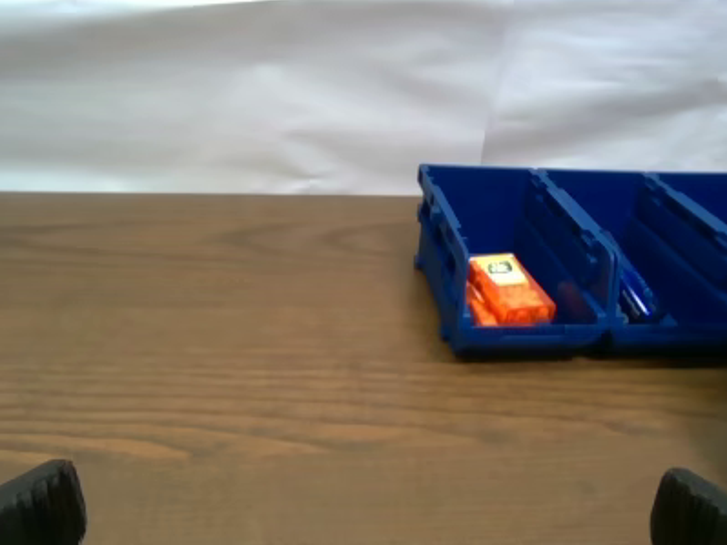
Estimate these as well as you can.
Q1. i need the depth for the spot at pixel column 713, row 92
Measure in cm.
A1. 60.9 cm

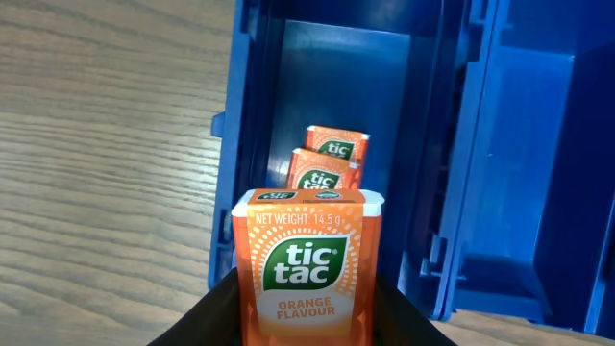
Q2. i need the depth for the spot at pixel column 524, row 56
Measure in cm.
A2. 19.3 cm

